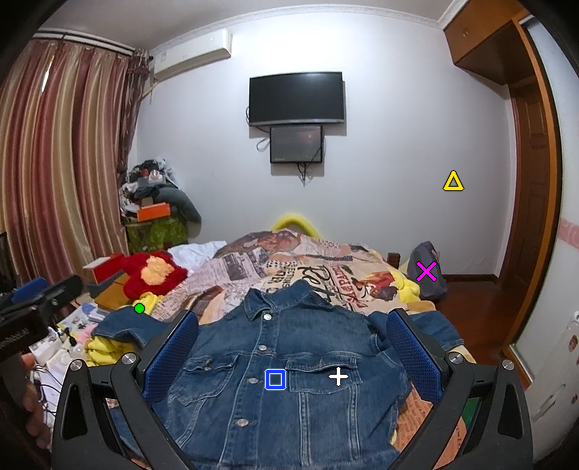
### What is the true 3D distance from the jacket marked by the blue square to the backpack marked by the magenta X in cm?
approximately 155.3 centimeters

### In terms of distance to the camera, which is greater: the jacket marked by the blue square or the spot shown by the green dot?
the spot shown by the green dot

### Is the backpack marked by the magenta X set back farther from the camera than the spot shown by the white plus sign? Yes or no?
yes

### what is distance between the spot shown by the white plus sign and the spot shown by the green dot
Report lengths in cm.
approximately 56.2 centimeters

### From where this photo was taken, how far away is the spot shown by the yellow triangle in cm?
approximately 145.0 centimeters

